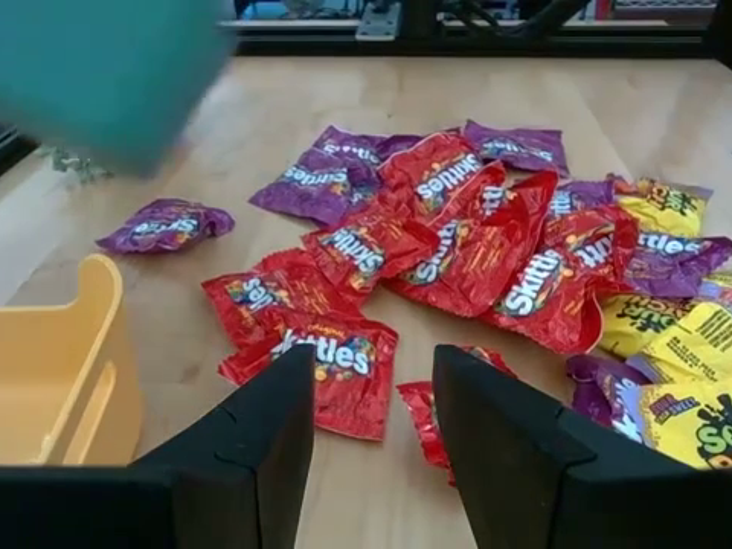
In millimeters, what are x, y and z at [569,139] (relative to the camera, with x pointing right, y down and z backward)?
(184, -123, -459)

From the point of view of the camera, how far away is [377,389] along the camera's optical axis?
9.33 inches

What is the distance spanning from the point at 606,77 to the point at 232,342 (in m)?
0.542

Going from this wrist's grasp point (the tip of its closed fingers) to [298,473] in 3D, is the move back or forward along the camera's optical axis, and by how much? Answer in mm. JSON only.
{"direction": "back", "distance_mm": 30}

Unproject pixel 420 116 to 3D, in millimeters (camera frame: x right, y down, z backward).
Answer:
(54, -159, -504)

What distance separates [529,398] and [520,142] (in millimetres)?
394

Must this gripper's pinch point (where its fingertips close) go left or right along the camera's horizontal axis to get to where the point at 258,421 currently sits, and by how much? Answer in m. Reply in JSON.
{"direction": "left", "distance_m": 0.019}

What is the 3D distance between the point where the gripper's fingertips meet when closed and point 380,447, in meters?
0.123

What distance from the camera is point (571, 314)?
0.251m

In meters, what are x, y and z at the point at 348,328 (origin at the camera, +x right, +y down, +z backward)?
(-0.010, 0.028, -0.256)

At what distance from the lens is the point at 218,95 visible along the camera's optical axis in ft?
1.820

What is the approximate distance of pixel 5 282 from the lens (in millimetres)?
302

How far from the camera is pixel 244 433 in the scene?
0.063 m

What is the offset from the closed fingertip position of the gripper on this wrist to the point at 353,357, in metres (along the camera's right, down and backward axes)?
(-0.011, 0.021, -0.135)

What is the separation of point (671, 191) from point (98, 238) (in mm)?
398

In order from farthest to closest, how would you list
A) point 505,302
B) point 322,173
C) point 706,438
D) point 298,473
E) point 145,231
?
1. point 322,173
2. point 145,231
3. point 505,302
4. point 706,438
5. point 298,473

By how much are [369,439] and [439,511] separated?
0.137 feet

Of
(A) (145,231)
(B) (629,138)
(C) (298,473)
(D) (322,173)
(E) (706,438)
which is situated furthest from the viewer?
(B) (629,138)

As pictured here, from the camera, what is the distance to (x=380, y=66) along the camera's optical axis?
621mm

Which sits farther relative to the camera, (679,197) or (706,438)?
(679,197)

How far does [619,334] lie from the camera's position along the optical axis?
256 mm

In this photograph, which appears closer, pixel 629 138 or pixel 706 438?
pixel 706 438

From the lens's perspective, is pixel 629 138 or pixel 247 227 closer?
pixel 247 227

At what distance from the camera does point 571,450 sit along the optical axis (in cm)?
6.2

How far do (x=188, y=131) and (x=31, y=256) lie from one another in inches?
8.23

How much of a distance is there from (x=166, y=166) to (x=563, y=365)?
35.1 cm

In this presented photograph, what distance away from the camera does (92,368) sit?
15.8 cm
